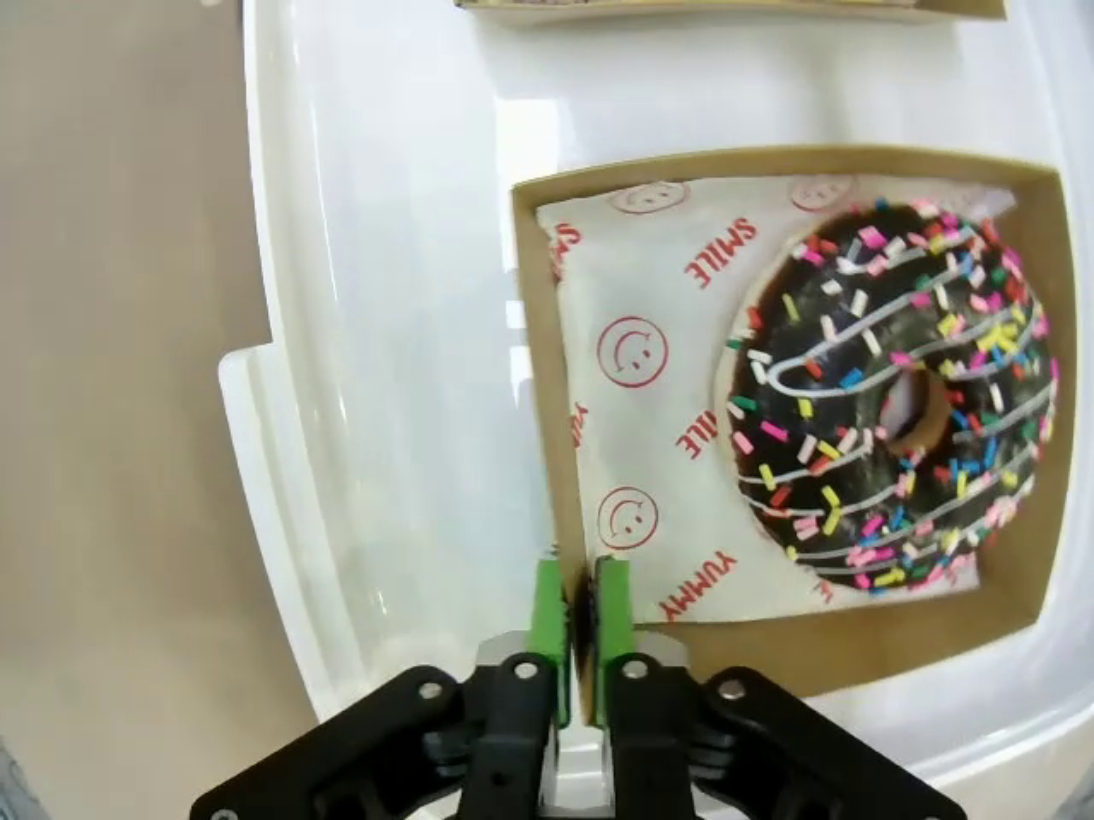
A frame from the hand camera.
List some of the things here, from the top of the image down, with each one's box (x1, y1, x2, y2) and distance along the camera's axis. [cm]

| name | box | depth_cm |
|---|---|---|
| white plastic tray | [221, 0, 1094, 786] | 15.4 |
| white printed paper | [538, 176, 1014, 622] | 14.5 |
| chocolate sprinkle donut | [716, 202, 1058, 594] | 11.2 |

